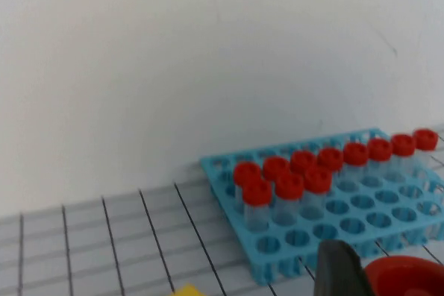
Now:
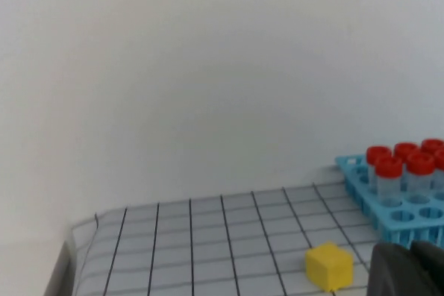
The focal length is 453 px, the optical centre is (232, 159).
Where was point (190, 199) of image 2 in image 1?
[22, 214]
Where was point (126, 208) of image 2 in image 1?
out of view
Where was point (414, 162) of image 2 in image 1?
[283, 187]
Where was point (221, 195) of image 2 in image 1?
[63, 206]
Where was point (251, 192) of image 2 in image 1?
[102, 199]
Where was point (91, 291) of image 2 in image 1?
out of view
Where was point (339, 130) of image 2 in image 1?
[203, 126]
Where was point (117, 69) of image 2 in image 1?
out of view
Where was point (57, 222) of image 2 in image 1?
out of view
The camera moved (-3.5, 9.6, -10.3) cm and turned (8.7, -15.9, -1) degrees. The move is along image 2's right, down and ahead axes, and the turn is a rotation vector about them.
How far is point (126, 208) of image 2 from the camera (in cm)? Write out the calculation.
In image 1: out of view, so can't triangulate
Depth ≈ 72.7 cm
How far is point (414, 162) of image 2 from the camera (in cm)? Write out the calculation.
In image 1: (283, 187)
Lens distortion: small
Without the rotation = (283, 187) rotated by (-8.7, 15.9, 1) degrees = (420, 265)
Shift in y = 265 - 162 = 103 px
Pixels from centre = 265 - 159 = 106 px
Depth = (focal length * move down - pixels from centre * move ahead) / shift = (453 * 9.6 - 106 * (-10.3)) / 103 = (4348.8 - (-1091.8)) / 103 = 5440.6 / 103 = 52.8 cm
